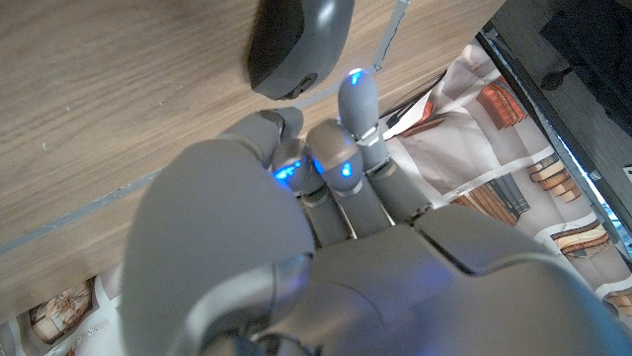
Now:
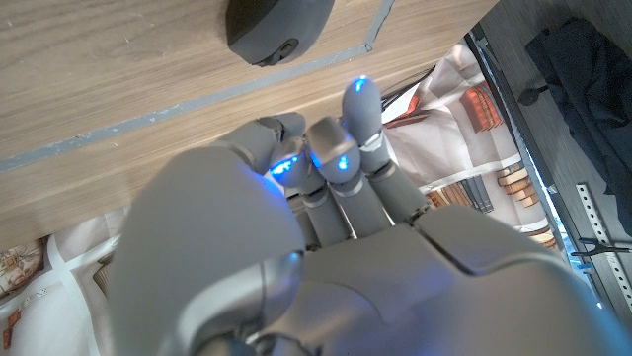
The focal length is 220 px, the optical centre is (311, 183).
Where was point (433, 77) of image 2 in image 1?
[445, 81]
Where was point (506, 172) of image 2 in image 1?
[538, 167]
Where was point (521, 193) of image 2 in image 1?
[560, 187]
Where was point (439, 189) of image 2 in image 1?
[467, 193]
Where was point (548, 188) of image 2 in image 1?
[590, 174]
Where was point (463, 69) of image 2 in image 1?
[476, 68]
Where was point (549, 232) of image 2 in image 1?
[600, 227]
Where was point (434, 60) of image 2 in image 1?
[444, 65]
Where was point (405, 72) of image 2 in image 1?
[416, 81]
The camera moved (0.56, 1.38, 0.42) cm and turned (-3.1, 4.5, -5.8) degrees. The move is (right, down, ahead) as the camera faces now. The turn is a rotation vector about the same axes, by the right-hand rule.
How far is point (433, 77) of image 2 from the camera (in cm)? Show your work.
Match in image 1: (445, 81)
Lens distortion: small, but non-square pixels can throw off triangulation
Depth by eye: about 52.3 cm
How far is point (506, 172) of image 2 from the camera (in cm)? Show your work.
Match in image 1: (538, 167)
Lens distortion: small
Corrected for the turn = (538, 167) rotated by (3.1, -4.5, 5.8) degrees = (506, 177)
Shift in y = 177 - 172 = 5 px, too small to triangulate
Depth by eye: about 51.7 cm
